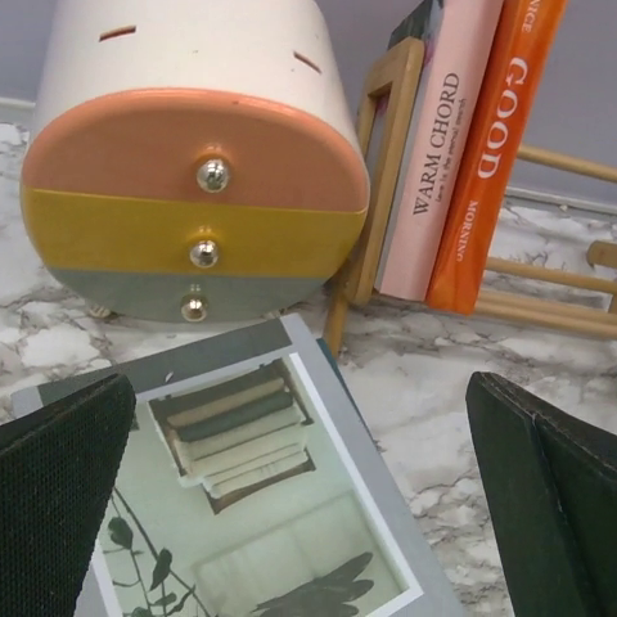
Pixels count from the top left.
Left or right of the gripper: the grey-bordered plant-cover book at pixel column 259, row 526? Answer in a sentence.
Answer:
In the photo, the grey-bordered plant-cover book at pixel column 259, row 526 is found to the left of the gripper.
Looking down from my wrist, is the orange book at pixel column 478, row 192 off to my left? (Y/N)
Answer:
N
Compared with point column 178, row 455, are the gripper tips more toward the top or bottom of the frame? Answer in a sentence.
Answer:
The gripper tips are closer to the top edge than point column 178, row 455.
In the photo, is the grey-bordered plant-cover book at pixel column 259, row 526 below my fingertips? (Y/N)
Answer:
Y.
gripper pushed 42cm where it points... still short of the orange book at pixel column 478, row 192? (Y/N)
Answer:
N
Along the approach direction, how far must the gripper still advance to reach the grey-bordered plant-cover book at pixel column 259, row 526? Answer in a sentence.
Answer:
The grey-bordered plant-cover book at pixel column 259, row 526 lies ahead of the gripper tips, along the gripper axis, by 10mm.
